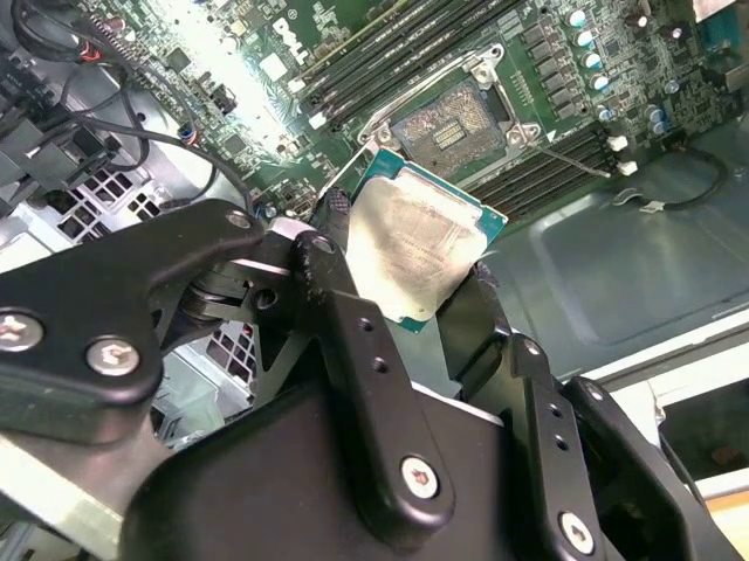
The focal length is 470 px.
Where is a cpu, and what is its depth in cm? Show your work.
Position in the image: (421, 250)
Edge pixels: (350, 207), (464, 277)
Size in the image = √((464 - 350)² + (277 - 207)²) = 134 px
Actual size ≈ 4.2 cm
Depth = focal length · actual size / size in the image = 470 · 4.2 / 134 = 14.7 cm
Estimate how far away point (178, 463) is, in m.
0.057
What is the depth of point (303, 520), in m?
0.057
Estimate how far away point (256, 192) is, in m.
0.328
